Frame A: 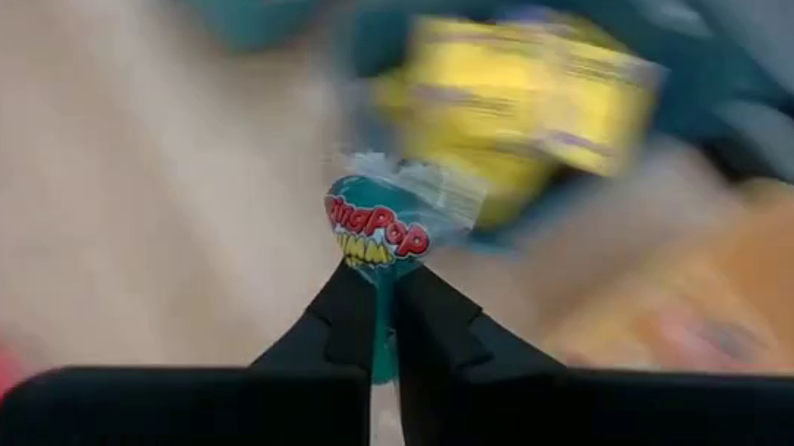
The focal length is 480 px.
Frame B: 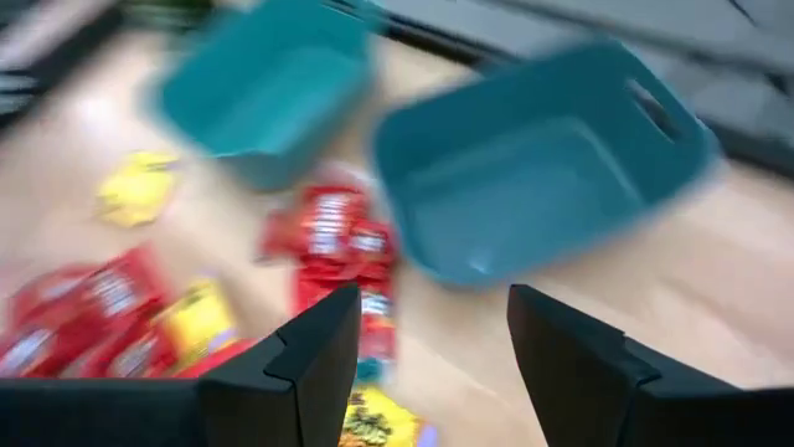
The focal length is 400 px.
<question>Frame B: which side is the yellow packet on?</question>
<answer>left</answer>
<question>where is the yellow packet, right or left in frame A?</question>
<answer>right</answer>
